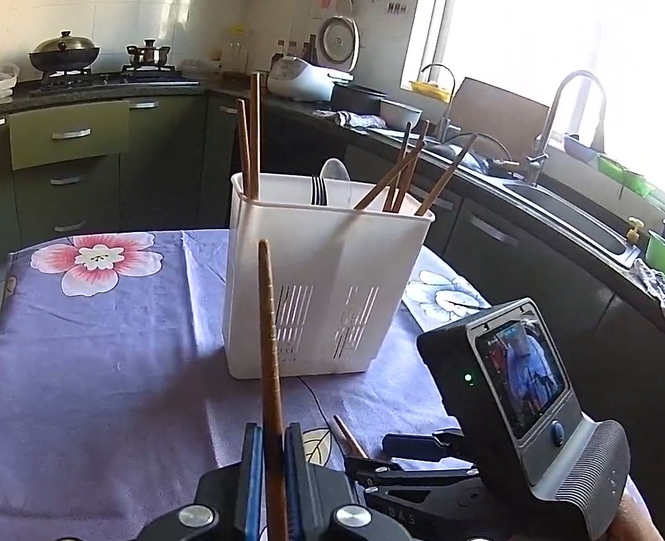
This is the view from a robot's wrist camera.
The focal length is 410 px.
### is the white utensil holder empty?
No, it has utensils in it.

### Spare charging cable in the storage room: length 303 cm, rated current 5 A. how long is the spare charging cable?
The spare charging cable is 303 cm long.

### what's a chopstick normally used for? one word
Eating

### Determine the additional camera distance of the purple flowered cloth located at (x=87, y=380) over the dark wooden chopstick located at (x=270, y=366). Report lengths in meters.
About 0.144 metres

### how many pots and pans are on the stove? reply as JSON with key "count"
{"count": 2}

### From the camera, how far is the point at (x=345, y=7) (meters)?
About 1.687 metres

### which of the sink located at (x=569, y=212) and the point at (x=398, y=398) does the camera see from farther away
The sink located at (x=569, y=212)

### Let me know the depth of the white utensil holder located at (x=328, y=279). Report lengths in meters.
About 0.294 metres

